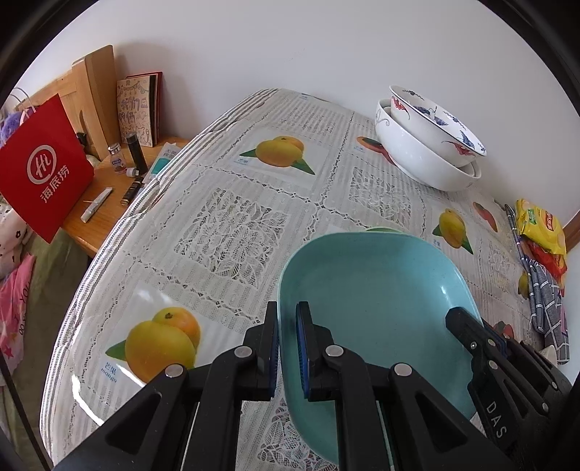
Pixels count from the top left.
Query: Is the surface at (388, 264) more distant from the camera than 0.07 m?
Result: Yes
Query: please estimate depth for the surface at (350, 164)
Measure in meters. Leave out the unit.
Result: 0.261
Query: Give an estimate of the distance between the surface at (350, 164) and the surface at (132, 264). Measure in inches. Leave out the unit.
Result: 10.4
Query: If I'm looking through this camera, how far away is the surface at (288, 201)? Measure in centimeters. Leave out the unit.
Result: 21.2
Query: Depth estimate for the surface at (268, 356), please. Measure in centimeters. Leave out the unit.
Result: 7.7
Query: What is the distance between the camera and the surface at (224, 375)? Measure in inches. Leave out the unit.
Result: 2.5
